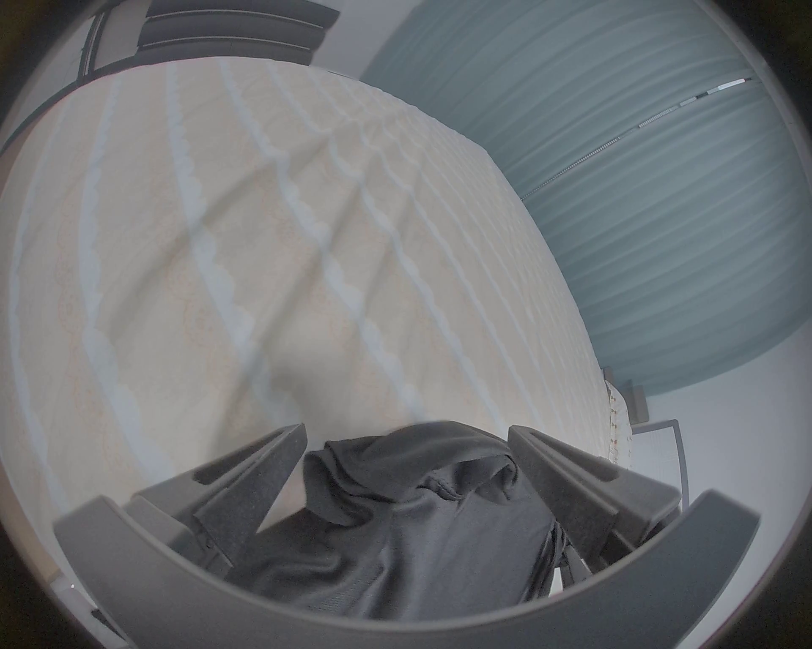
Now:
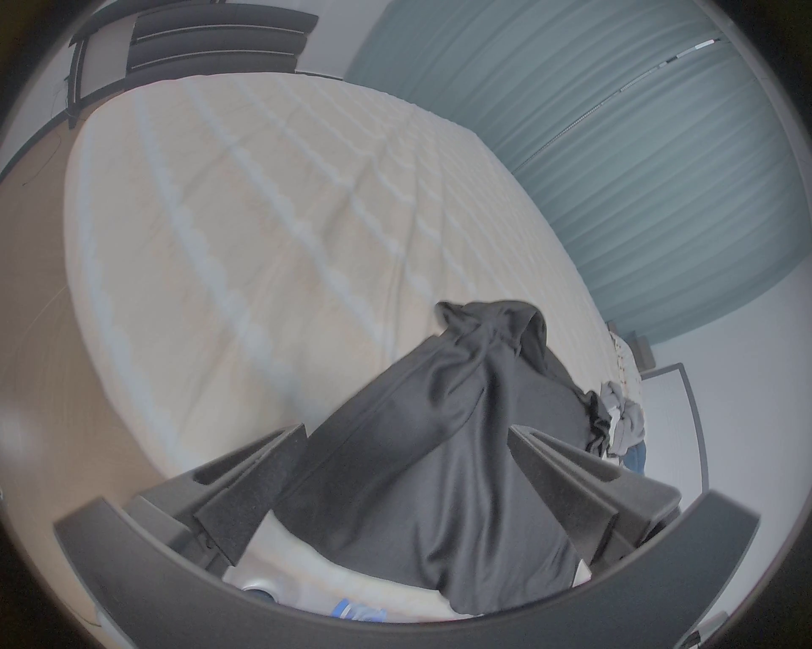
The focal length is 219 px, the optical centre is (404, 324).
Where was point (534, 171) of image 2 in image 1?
[544, 200]
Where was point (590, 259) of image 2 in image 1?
[594, 300]
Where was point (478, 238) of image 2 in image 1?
[446, 293]
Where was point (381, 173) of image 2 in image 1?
[284, 185]
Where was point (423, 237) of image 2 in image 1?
[316, 308]
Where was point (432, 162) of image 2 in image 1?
[403, 172]
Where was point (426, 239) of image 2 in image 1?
[324, 312]
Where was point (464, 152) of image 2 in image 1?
[462, 167]
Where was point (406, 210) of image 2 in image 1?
[299, 253]
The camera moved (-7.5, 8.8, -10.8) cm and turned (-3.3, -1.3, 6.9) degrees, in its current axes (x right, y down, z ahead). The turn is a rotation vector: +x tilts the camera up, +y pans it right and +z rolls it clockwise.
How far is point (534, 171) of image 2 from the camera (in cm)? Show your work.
Match in image 1: (544, 200)
Lens distortion: too large to triangulate
Estimated depth ≈ 107.8 cm
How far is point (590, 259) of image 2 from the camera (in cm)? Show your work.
Match in image 1: (594, 300)
Lens distortion: too large to triangulate
Estimated depth ≈ 117.6 cm
